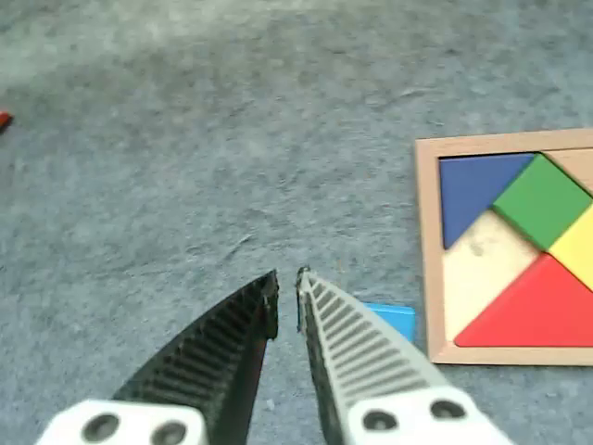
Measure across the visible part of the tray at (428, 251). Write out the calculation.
Physical size: about 12.2 cm
Edges: (504, 133), (504, 364)
Size in pixels = 364 - 133 = 231 px
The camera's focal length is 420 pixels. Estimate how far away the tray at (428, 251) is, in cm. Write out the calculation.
Depth = focal length * physical size / size in pixels = 420 * 12.2 / 231 = 22.2 cm
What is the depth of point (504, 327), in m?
0.223
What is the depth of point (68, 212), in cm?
25.4
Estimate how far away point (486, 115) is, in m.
0.221
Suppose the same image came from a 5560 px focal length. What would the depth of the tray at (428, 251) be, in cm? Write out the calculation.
Depth = focal length * physical size / size in pixels = 5560 * 12.2 / 231 = 293.6 cm
